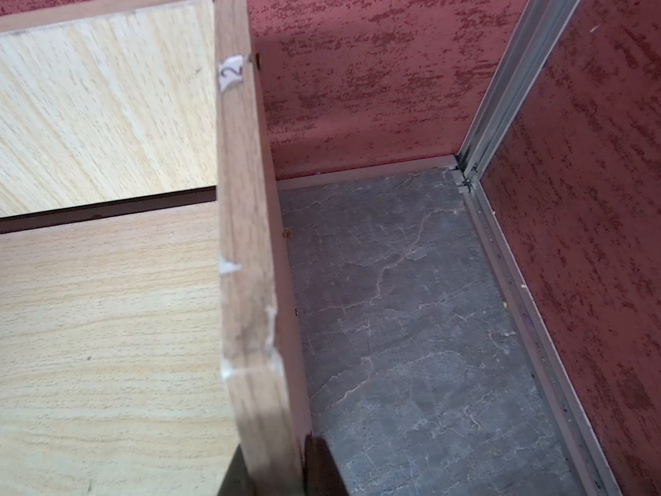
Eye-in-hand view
Say whether the spot at (337,304) sits closer to the lens than the spot at (19,315) does. Write 1 for yes and 0 for no.
0

The spot at (127,15) is how far from the camera? Reply in plain English.
About 11.1 centimeters.

How much is the distance from the spot at (19,315) to the spot at (127,15)? Reply in plain English.
About 16.2 centimeters, straight-line.

Estimate depth: the spot at (204,214). Reply in plain English.
I'd estimate 20.5 centimeters.

Estimate depth: the spot at (229,86). Reply in plain English.
I'd estimate 9.5 centimeters.

